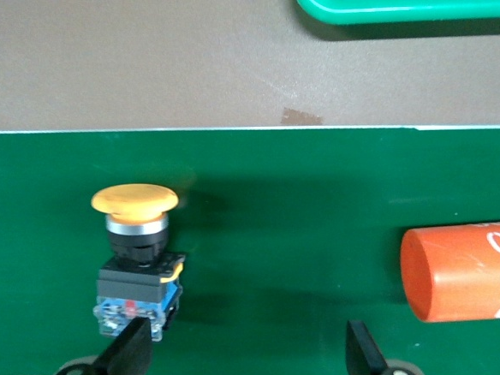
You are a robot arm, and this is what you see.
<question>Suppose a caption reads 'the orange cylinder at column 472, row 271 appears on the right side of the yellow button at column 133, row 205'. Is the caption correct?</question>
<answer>yes</answer>
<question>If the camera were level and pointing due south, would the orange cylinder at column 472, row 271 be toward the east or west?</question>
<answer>west</answer>
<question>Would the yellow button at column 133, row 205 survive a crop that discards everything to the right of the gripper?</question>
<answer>yes</answer>
